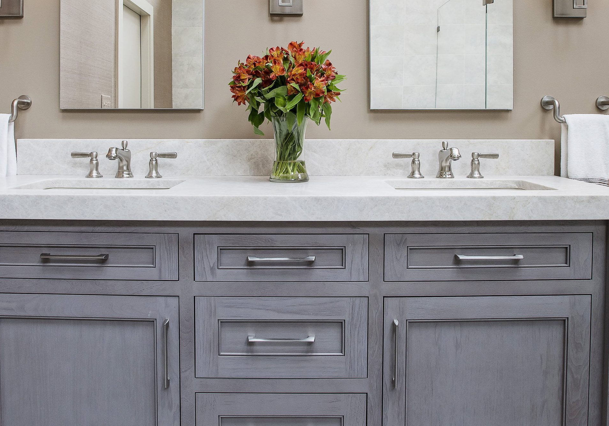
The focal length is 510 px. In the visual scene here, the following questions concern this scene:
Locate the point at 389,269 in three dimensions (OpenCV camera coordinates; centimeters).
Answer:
(21, 14, 132)

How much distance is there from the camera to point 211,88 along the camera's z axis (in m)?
1.79

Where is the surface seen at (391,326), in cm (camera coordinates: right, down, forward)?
(22, 28, 135)

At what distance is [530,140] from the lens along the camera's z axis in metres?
1.83

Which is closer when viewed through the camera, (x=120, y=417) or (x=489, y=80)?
(x=120, y=417)

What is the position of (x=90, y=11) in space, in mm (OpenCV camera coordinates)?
(-762, -720, 1718)

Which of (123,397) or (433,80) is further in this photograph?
(433,80)

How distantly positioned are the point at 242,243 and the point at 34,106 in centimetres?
105

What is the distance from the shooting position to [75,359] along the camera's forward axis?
134 centimetres

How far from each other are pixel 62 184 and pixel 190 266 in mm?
665

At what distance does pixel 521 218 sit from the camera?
130cm

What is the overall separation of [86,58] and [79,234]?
2.56 feet

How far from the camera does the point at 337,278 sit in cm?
132

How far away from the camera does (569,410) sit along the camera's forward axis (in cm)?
141

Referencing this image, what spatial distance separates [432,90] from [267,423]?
3.92 ft

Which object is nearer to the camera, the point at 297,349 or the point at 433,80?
the point at 297,349

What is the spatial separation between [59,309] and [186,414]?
1.38 feet

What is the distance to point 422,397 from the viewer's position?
139 centimetres

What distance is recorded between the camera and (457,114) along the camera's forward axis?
72.0 inches

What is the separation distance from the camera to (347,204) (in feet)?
4.16

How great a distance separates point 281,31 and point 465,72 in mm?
671
